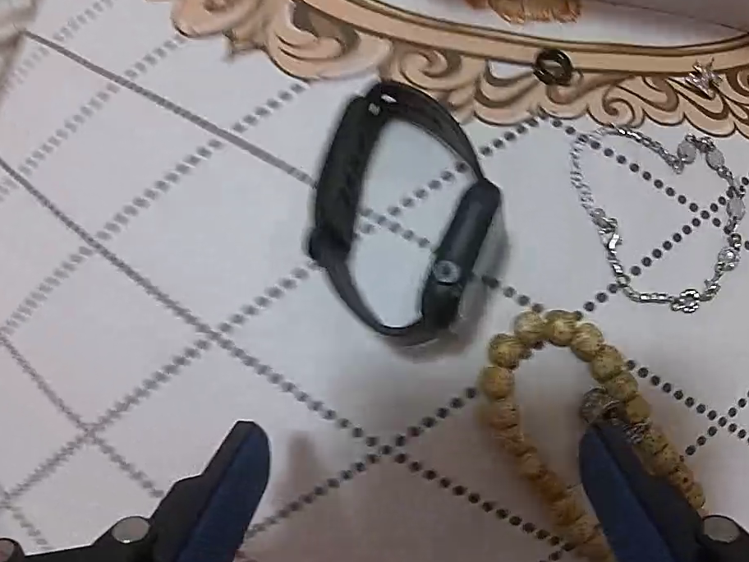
the black smartwatch - width:
5.7 centimeters
